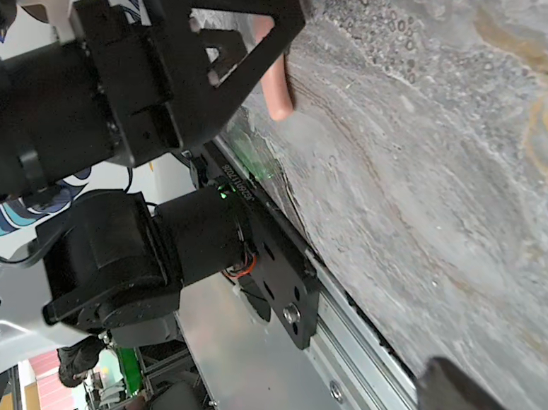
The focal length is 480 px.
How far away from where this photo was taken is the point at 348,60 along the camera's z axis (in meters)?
0.210

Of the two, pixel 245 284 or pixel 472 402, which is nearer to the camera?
pixel 472 402

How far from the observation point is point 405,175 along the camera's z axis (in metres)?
0.208

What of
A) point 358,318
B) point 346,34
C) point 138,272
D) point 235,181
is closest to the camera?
point 346,34

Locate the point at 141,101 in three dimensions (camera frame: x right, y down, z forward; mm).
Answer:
(-53, -39, 180)

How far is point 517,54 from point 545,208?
0.044m

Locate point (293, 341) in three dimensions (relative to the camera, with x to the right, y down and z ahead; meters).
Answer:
(0.011, 0.094, 0.392)

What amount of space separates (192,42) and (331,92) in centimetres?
7.5

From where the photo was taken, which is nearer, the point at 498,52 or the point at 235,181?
the point at 498,52

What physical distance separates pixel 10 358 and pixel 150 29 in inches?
9.27

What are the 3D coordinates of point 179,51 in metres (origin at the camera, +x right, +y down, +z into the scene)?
(-0.039, -0.058, 0.182)

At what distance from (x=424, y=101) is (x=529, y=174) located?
1.64 inches

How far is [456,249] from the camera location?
19.8 centimetres

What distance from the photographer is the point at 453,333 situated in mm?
220

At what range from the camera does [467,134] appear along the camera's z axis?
0.564ft

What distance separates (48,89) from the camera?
178mm

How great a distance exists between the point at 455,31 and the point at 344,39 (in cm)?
5.8

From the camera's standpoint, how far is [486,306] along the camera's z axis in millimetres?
198

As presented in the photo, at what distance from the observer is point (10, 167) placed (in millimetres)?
178

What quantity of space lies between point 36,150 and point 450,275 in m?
0.172

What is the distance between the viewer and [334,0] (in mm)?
202

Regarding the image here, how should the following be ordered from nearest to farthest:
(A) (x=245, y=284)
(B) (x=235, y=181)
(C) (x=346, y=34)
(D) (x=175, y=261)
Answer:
1. (C) (x=346, y=34)
2. (D) (x=175, y=261)
3. (B) (x=235, y=181)
4. (A) (x=245, y=284)
